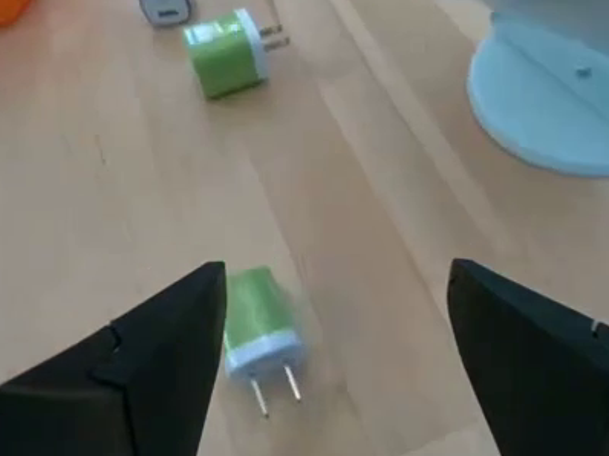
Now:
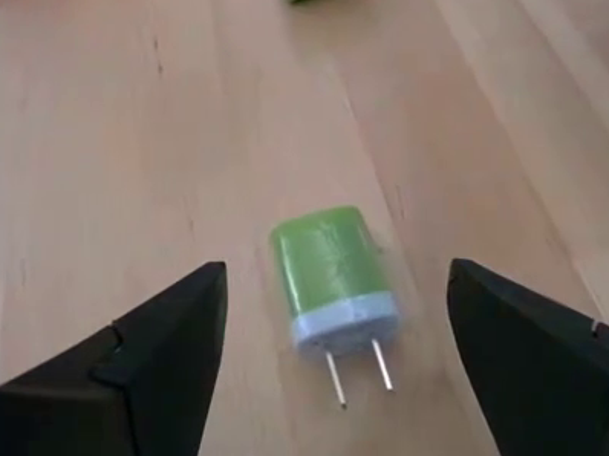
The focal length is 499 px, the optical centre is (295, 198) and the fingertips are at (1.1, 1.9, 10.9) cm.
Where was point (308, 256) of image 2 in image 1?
[234, 305]
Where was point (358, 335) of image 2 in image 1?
[274, 363]
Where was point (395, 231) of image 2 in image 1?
[299, 277]
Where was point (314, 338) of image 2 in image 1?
[241, 368]
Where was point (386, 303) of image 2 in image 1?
[291, 336]
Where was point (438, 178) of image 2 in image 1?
[329, 235]
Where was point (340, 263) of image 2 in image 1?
[257, 309]
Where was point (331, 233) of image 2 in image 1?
[249, 286]
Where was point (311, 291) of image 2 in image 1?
[237, 331]
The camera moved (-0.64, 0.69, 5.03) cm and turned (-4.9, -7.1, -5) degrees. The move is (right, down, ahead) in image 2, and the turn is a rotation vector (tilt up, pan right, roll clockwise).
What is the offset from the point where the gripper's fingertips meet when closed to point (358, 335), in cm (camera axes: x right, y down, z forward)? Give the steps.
In image 1: (274, 363)
Lens distortion: small
Corrected for the turn = (274, 363) rotated by (4.9, 7.1, 5) degrees = (323, 317)
Shift in x = 323 − 358 = -35 px
Pixels from centre = 323 − 295 = 28 px
Depth = (focal length × move right − pixels from centre × move ahead) / shift = (499 × (-0.64) − 28 × 5.03) / (-35) = (-319.36 − 140.84) / (-35) = -460.2 / (-35) = 13.1 cm
Right of the camera = (x − centre x) × depth / focal length = (358 − 295) × 13.1 / 499 = 1.7 cm
Down from the camera = (y − centre y) × depth / focal length = (335 − 198) × 13.1 / 499 = 3.6 cm
Offset = (right, down, depth) − fingertips = (1.7, 3.6, 13.1) − (1.1, 1.9, 10.9) = (0.6, 1.7, 2.2) cm
Would closing now pinch that exact spot? no
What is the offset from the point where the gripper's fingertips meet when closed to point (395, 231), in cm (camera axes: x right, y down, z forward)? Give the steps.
In image 1: (299, 277)
Lens distortion: small
Corrected for the turn = (299, 277) rotated by (4.9, 7.1, 5) degrees = (356, 237)
Shift in x = 356 − 395 = -39 px
Pixels from centre = 356 − 295 = 61 px
Depth = (focal length × move right − pixels from centre × move ahead) / shift = (499 × (-0.64) − 61 × 5.03) / (-39) = (-319.36 − 306.83) / (-39) = -626.19 / (-39) = 16.1 cm
Right of the camera = (x − centre x) × depth / focal length = (395 − 295) × 16.1 / 499 = 3.2 cm
Down from the camera = (y − centre y) × depth / focal length = (231 − 198) × 16.1 / 499 = 1.1 cm
Offset = (right, down, depth) − fingertips = (3.2, 1.1, 16.1) − (1.1, 1.9, 10.9) = (2.1, -0.8, 5.2) cm
Would closing now pinch that exact spot? no
